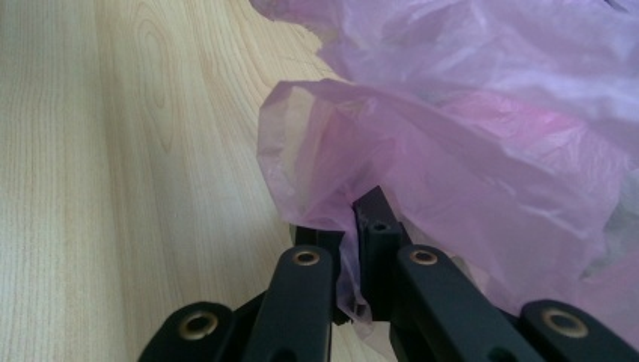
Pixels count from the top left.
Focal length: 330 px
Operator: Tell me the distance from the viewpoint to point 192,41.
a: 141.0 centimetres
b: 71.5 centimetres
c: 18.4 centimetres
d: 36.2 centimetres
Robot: d: 36.2 centimetres
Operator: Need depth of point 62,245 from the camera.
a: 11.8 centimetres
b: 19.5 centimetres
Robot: b: 19.5 centimetres
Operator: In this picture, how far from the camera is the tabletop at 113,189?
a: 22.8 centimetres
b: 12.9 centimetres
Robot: a: 22.8 centimetres
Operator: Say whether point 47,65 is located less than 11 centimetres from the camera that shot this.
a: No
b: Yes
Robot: a: No
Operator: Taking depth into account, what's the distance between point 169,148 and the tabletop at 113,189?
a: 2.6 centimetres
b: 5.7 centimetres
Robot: b: 5.7 centimetres
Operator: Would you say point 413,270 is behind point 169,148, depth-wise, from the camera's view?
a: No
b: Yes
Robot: a: No
